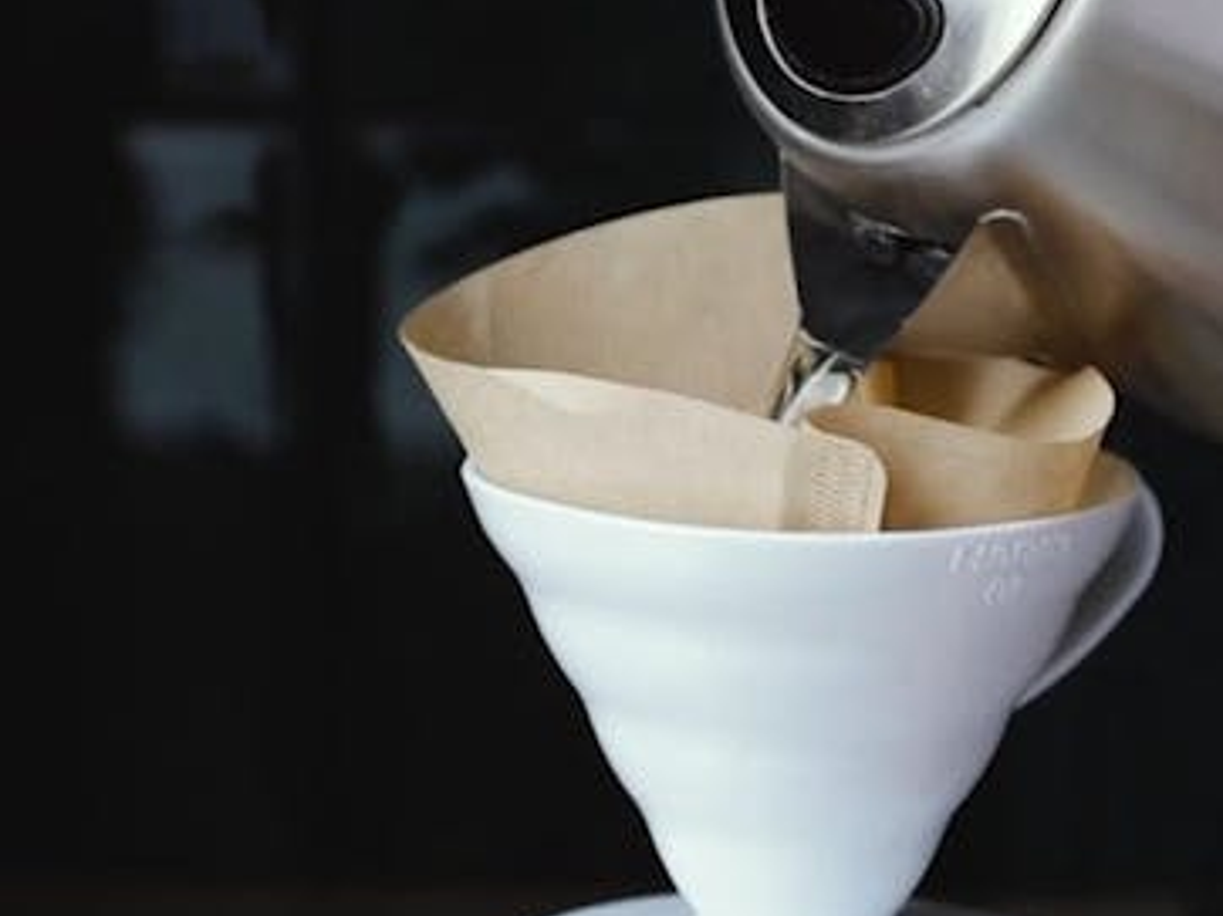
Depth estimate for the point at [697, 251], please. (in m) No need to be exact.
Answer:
1.08m
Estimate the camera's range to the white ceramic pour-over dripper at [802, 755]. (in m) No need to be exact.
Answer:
0.99m
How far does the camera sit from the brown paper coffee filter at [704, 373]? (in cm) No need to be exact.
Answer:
108cm
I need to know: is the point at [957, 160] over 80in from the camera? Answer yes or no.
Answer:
no
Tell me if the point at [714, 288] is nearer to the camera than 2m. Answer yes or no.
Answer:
yes
